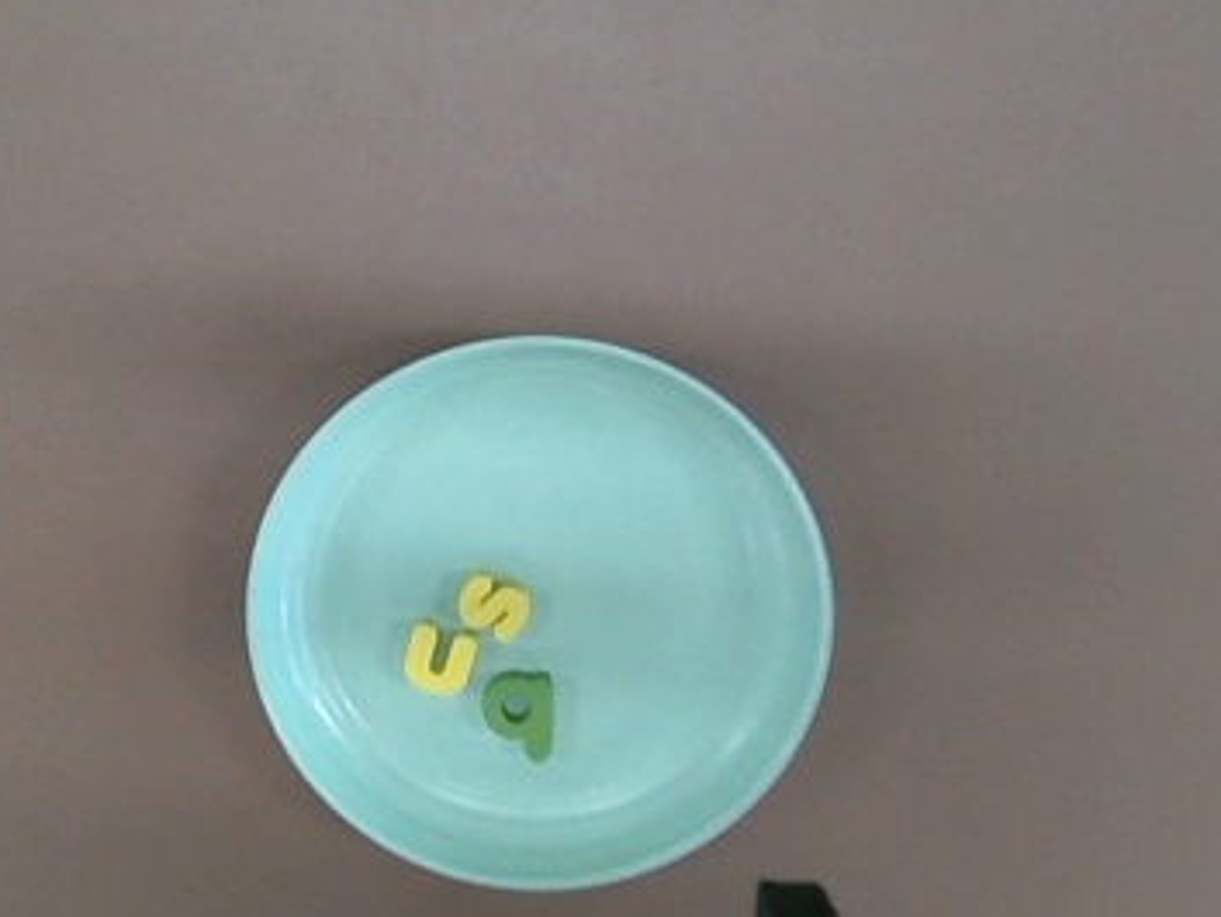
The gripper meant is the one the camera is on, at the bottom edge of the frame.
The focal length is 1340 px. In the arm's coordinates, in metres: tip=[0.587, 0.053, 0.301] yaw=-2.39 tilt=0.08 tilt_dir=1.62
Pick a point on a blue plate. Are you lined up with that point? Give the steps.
Blue plate: pixel (541, 614)
Spot straight below the gripper: (468, 445)
Error right in the picture ≈ 0.024 m
Error up in the picture ≈ -0.061 m
Picture right, in the arm's axes = (cos(yaw), sin(yaw)) = (cos(-2.39), sin(-2.39)) = (-0.731, -0.683)
Picture up, in the arm's axes = (-sin(yaw), cos(yaw)) = (0.683, -0.731)
Move = error right · picture right + error up · picture up = 0.024 · (-0.731, -0.683) + (-0.061) · (0.683, -0.731) = (-0.059, 0.028) m
New position = tip + move = (0.587, 0.053) + (-0.059, 0.028) = (0.528, 0.081) m
Distance to move = √((-0.059)² + 0.028²) = 0.065 m
Lined up (within 0.02 m)? 0.065 ≥ 0.02, so no
